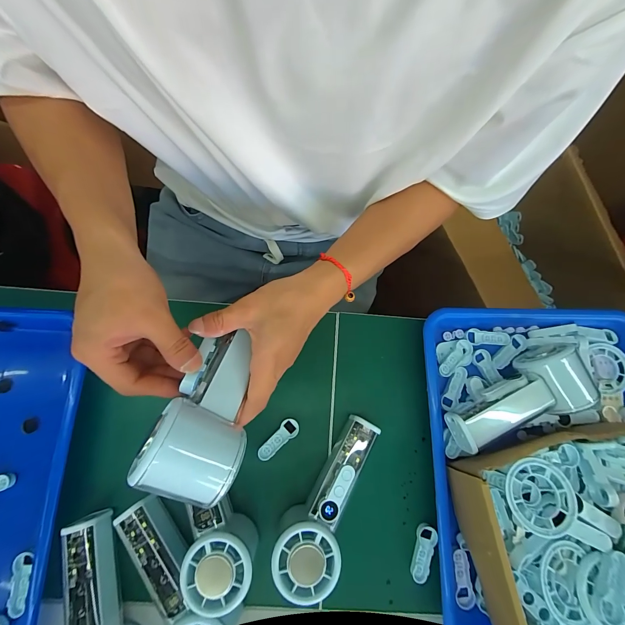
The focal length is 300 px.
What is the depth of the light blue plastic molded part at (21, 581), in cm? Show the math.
Endpoints: (25, 551), (14, 619)
True size ≈ 6.4 cm
Apparent size = √((25 - 14)² + (619 - 551)²) = 69 px
Depth = focal length · true size / apparent size = 300 · 6.4 / 69 = 27.8 cm
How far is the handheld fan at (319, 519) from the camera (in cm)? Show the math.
Endpoints: (351, 414), (297, 606)
True size ≈ 18.8 cm
Apparent size = √((351 - 297)² + (606 - 414)²) = 199 px
Depth = focal length · true size / apparent size = 300 · 18.8 / 199 = 28.3 cm
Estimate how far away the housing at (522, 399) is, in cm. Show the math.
Endpoints: (446, 424), (587, 368)
True size ≈ 15.5 cm
Apparent size = √((587 - 446)² + (424 - 368)²) = 152 px
Depth = focal length · true size / apparent size = 300 · 15.5 / 152 = 30.6 cm
